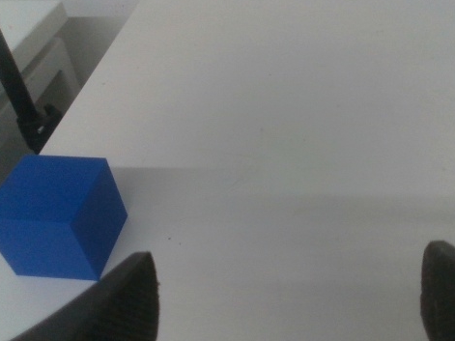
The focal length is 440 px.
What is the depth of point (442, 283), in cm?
10.5
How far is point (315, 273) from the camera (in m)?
0.238
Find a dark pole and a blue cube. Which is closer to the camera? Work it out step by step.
Dark pole: at (38, 124), depth ≈ 42.1 cm
Blue cube: at (52, 215), depth ≈ 21.2 cm
Compare the depths: 21.2 < 42.1
Closer to the camera: blue cube
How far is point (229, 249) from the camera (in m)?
0.252
